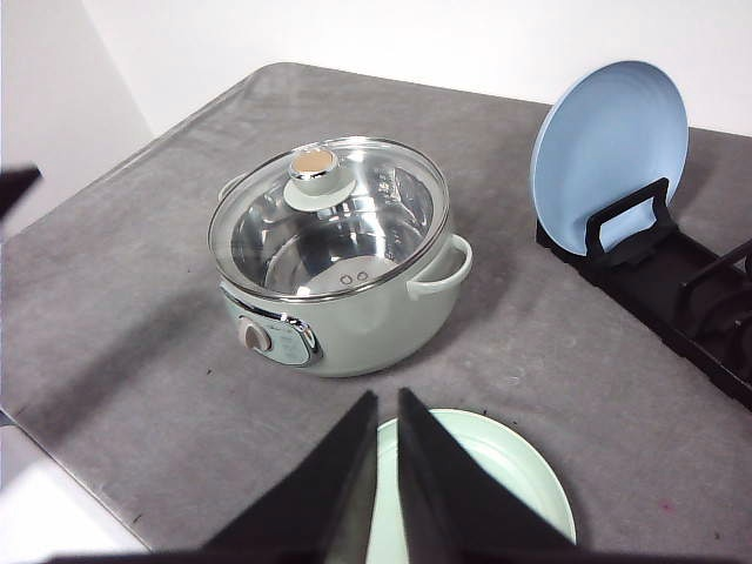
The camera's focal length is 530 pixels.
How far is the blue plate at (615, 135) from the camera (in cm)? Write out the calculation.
Actual size ~ 19.3 cm
Edge pixels: (533, 199), (682, 102)
Size in pixels = sqrt((682 - 533)**2 + (199 - 102)**2) = 178 px
Distance from the camera = focal length * actual size / size in pixels = 530 * 19.3 / 178 = 57.5 cm
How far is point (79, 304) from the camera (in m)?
0.694
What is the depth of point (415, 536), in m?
0.085
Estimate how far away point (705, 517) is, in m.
0.409
